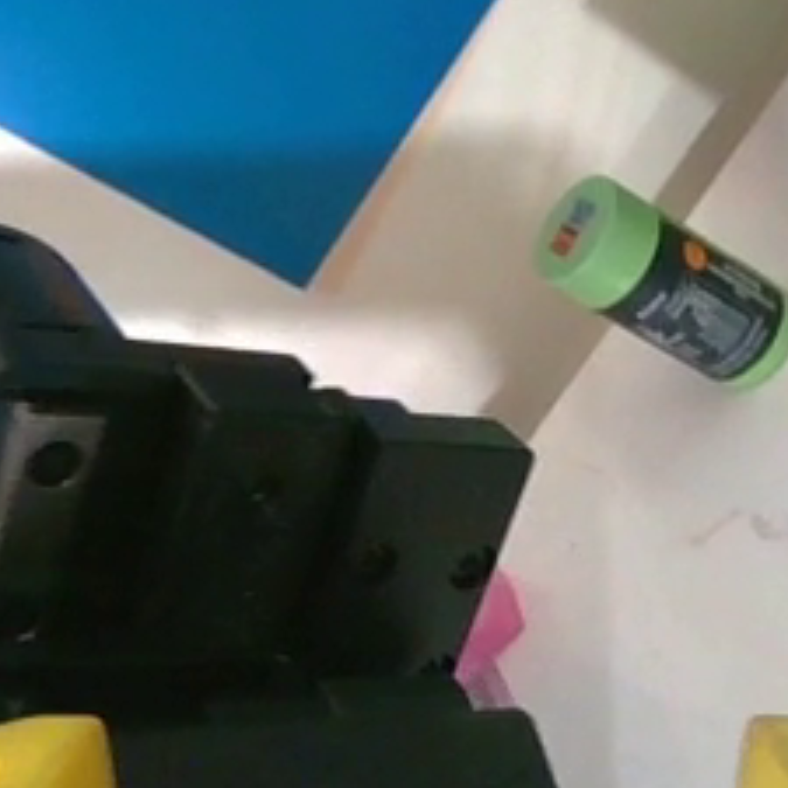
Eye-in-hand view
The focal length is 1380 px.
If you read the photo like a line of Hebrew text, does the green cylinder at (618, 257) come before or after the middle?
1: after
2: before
2

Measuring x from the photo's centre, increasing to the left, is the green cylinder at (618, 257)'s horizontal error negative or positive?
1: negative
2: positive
1

